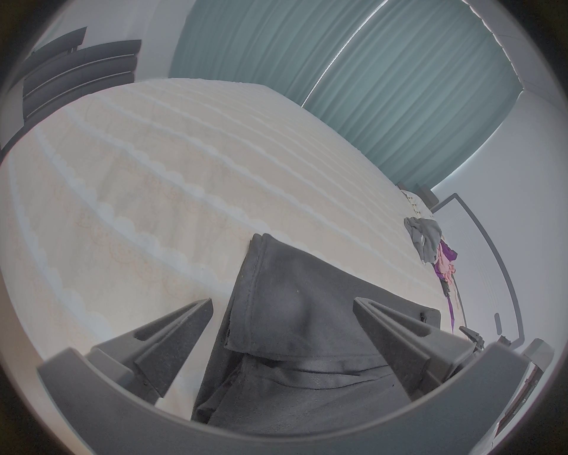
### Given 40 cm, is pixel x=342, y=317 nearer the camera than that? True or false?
true

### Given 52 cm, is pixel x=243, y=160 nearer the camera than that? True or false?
true

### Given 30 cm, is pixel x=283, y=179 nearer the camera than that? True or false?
true

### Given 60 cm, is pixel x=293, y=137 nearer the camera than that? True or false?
true

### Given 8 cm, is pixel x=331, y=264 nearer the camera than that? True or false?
false

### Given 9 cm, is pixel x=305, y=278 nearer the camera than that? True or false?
false

